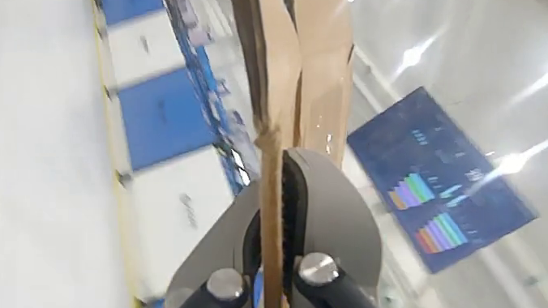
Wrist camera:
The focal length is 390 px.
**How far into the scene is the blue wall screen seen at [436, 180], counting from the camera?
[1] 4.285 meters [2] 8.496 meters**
1

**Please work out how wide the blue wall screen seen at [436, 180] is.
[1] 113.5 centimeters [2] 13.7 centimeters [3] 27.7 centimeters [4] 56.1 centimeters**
1

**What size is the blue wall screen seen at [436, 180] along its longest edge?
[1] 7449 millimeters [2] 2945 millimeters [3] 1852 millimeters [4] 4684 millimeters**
3

